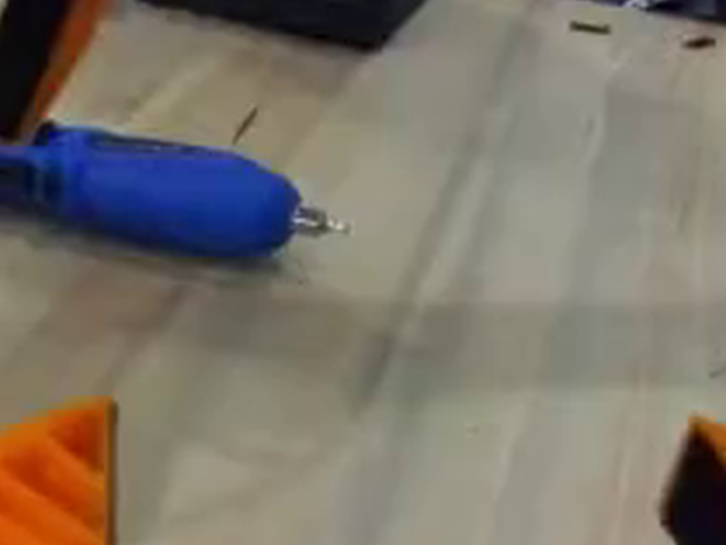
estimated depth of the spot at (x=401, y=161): 0.69 metres
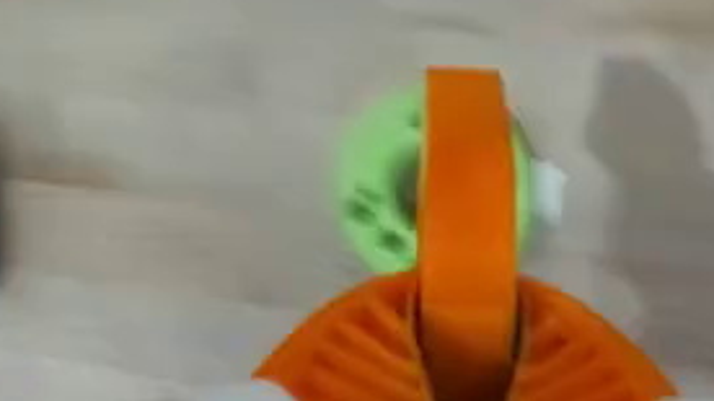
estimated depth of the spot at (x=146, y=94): 0.48 metres
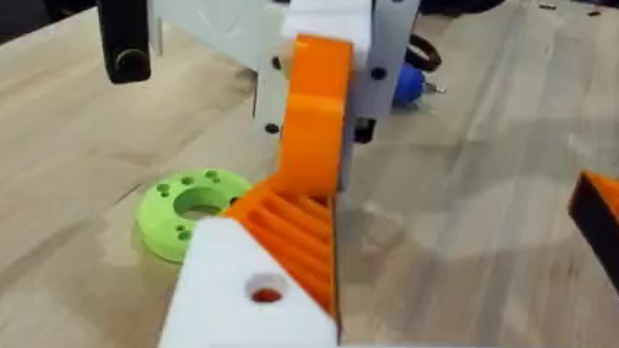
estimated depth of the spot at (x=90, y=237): 0.39 metres
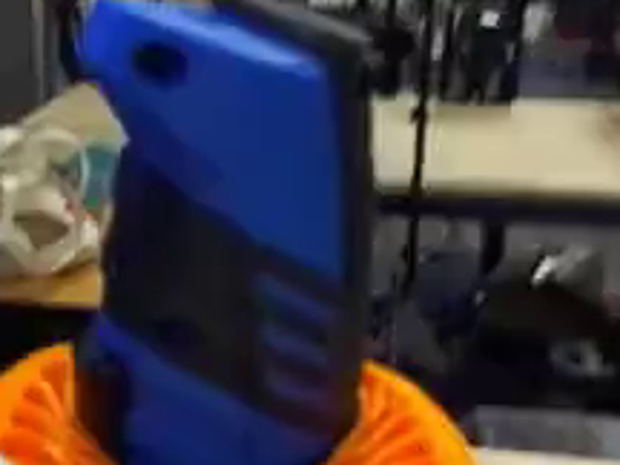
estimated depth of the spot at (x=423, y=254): 3.80 metres
